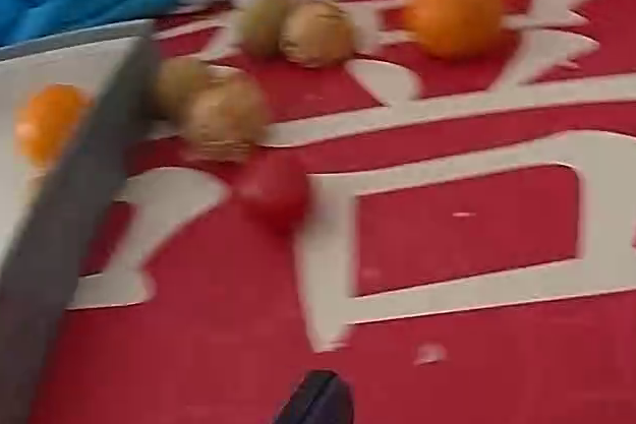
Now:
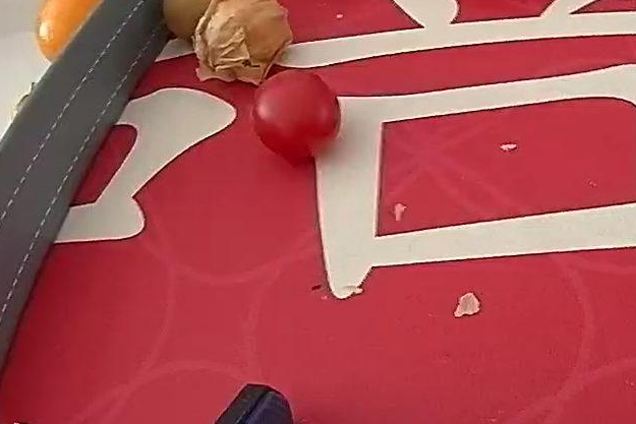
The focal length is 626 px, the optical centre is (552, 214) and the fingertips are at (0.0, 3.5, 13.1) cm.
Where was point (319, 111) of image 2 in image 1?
[297, 187]
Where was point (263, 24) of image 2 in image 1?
[242, 110]
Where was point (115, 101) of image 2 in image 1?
[115, 177]
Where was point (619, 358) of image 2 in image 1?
[561, 394]
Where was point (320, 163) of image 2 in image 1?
[300, 234]
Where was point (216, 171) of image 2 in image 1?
[209, 243]
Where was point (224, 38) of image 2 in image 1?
[208, 124]
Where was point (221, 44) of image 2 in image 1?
[205, 129]
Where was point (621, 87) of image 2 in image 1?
[564, 154]
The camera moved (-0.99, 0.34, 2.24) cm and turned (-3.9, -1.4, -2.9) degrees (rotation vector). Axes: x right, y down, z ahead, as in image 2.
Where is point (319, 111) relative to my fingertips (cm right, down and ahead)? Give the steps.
Match in image 1: (297, 187)
Lens distortion: too large to triangulate
Depth by eye ≈ 14.6 cm
Right of the camera ≈ -5.8 cm
Down from the camera ≈ -2.5 cm
From the fingertips = (right, down, depth) - fingertips = (-5.8, -2.5, 14.6) - (0.0, 3.5, 13.1) = (-5.8, -6.0, 1.5) cm
Between the fingers? no
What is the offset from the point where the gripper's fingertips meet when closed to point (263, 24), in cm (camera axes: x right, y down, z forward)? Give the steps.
Match in image 1: (242, 110)
Lens distortion: too large to triangulate
Depth by eye ≈ 16.3 cm
Right of the camera ≈ -8.4 cm
Down from the camera ≈ -5.5 cm
From the fingertips = (right, down, depth) - fingertips = (-8.4, -5.5, 16.3) - (0.0, 3.5, 13.1) = (-8.4, -9.0, 3.2) cm
Between the fingers? no
